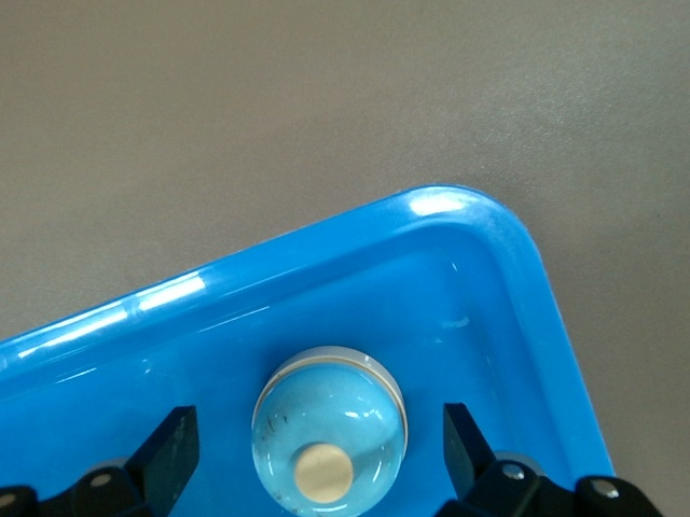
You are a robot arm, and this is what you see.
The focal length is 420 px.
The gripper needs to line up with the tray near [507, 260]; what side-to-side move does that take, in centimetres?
right: 6.6 centimetres
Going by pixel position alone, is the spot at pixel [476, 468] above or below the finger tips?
below
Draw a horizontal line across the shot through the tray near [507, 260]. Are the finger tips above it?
no
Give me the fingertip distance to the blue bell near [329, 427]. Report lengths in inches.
0.7 inches
